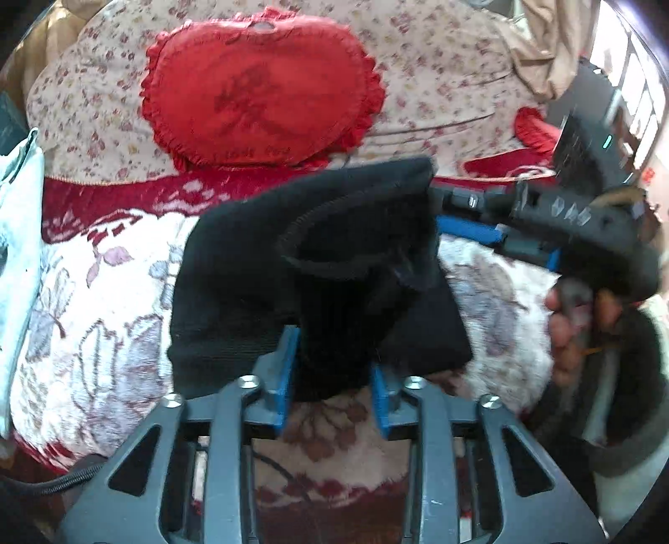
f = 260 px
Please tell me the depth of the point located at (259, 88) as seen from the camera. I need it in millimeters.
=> 307 mm
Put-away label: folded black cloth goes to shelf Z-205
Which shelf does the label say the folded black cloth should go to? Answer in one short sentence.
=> The folded black cloth should go to shelf Z-205.
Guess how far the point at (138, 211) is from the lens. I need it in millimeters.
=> 266 mm
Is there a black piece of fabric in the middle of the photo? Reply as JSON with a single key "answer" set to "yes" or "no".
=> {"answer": "yes"}
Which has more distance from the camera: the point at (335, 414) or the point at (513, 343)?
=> The point at (513, 343)
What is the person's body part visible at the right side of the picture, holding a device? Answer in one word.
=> Hand
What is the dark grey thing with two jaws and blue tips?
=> A robotic gripper
